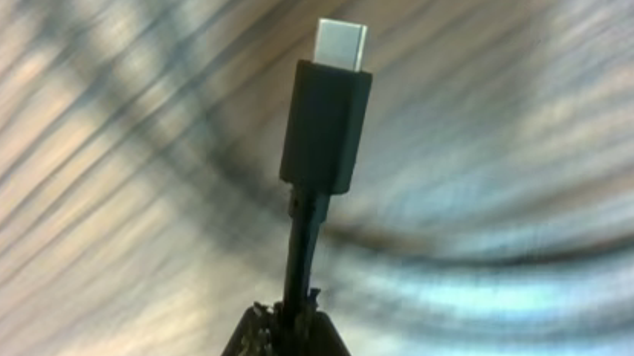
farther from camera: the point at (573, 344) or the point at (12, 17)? The point at (573, 344)
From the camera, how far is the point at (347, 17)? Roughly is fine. 12cm
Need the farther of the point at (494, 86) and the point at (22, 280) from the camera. The point at (22, 280)
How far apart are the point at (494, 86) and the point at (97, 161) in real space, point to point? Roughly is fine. 11cm
